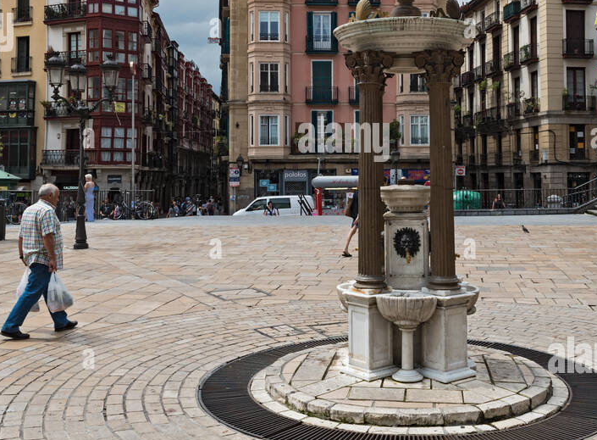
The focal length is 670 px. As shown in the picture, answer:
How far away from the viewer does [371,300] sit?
5.50m

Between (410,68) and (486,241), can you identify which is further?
(486,241)

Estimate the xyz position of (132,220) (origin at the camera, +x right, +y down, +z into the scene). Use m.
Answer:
(-7.47, -0.04, 30.86)

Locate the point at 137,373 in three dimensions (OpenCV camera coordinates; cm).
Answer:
(-140, 134, 607)

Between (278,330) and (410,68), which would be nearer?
(410,68)

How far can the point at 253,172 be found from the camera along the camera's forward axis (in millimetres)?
40019

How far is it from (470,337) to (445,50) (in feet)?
10.6

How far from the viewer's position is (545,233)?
19599 mm

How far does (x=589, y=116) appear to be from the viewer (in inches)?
1554

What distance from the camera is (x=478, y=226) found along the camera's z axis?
22.9m

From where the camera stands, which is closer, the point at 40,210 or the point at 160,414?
the point at 160,414

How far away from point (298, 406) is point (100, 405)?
149 centimetres

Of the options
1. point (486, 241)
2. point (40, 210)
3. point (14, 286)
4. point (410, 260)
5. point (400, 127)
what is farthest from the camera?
point (400, 127)

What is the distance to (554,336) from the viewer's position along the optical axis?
7.22m

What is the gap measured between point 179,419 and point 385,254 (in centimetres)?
211

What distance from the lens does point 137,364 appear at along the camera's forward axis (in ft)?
21.0

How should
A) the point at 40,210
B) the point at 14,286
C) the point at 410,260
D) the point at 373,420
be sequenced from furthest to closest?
the point at 14,286 > the point at 40,210 > the point at 410,260 > the point at 373,420

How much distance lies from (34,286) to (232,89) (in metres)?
34.4

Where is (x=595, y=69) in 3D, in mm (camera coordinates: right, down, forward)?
(18517, -9372, 39873)

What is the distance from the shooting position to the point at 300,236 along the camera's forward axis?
19673 mm

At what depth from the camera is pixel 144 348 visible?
698cm

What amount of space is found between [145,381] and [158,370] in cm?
36

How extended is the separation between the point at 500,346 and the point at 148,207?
2888 cm
